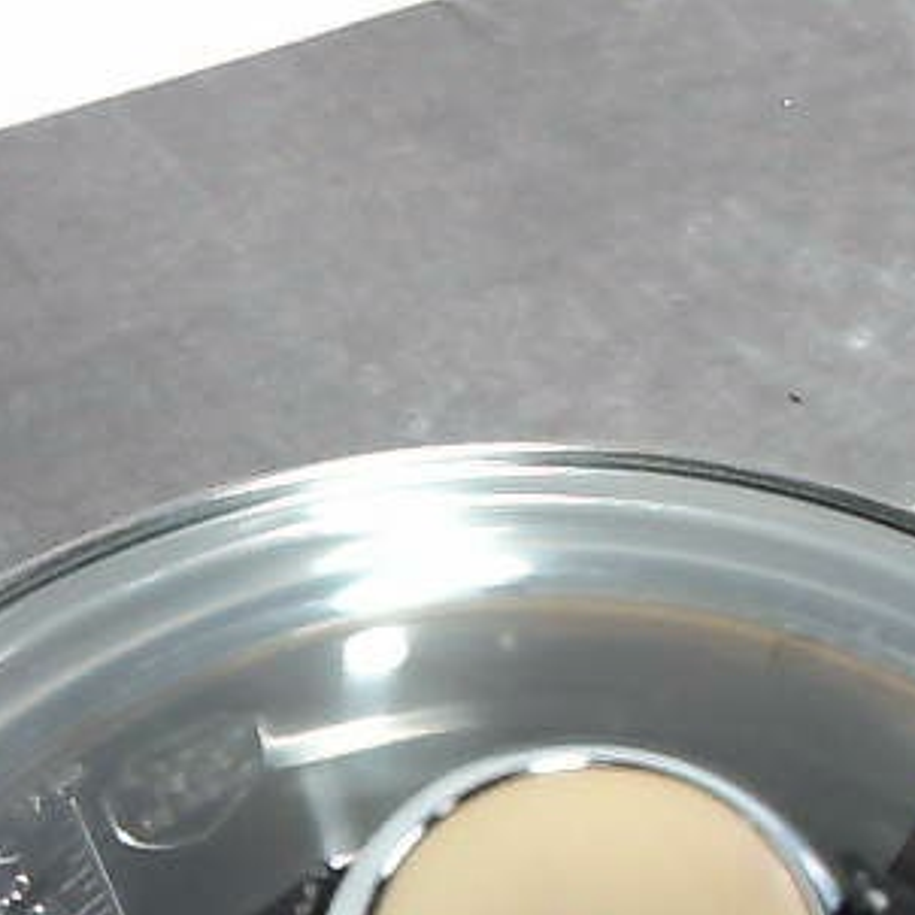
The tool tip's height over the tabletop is 18.3 cm.
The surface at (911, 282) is 0.0 cm above the tabletop.
